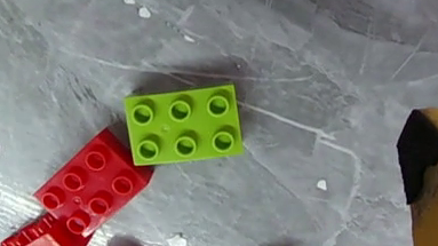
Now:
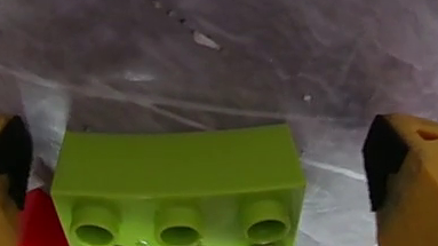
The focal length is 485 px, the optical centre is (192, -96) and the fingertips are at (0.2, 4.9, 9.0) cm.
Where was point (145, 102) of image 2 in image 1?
[166, 72]
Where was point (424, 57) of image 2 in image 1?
[294, 44]
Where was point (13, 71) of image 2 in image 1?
[108, 63]
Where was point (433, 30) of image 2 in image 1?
[294, 29]
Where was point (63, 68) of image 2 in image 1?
[131, 58]
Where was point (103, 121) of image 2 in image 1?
[148, 85]
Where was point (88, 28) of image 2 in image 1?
[141, 37]
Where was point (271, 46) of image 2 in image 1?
[217, 40]
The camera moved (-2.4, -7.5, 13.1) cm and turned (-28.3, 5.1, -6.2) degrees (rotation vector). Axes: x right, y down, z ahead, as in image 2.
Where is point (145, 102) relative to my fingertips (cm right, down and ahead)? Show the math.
In image 1: (166, 72)
Lens distortion: small
With the camera's turn undone = (166, 72) rotated by (28.3, -5.1, 6.2) degrees = (119, -180)
Disparity in y = -180 − 102 = -282 px
Pixels from centre = -180 − (-96) = -84 px
Depth = (focal length × move down − pixels from centre × move ahead) ÷ disparity = (485 × (-7.5) − (-84) × 13.1) ÷ (-282) = (-3637.5 − (-1100.4)) ÷ (-282) = -2537.1 ÷ (-282) = 9.0 cm
Right of the camera ≈ -0.9 cm
Down from the camera ≈ 3.9 cm
From the fingertips = (right, down, depth) − fingertips = (-0.9, 3.9, 9.0) − (0.2, 4.9, 9.0) = (-1.1, -1.0, 0.0) cm
Is that point where the fingertips would close? yes
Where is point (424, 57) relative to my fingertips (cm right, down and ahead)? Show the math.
In image 1: (294, 44)
Lens distortion: small
With the camera's turn undone = (294, 44) rotated by (28.3, -5.1, 6.2) degrees = (245, -193)
Disparity in y = -193 − 57 = -250 px
Pixels from centre = -193 − (-96) = -97 px
Depth = (focal length × move down − pixels from centre × move ahead) ÷ disparity = (485 × (-7.5) − (-97) × 13.1) ÷ (-250) = (-3637.5 − (-1270.7)) ÷ (-250) = -2366.8 ÷ (-250) = 9.5 cm
Right of the camera ≈ 5.2 cm
Down from the camera ≈ 3.4 cm
From the fingertips = (right, down, depth) − fingertips = (5.2, 3.4, 9.5) − (0.2, 4.9, 9.0) = (5.0, -1.5, 0.5) cm
Is that point where the fingertips would close? no
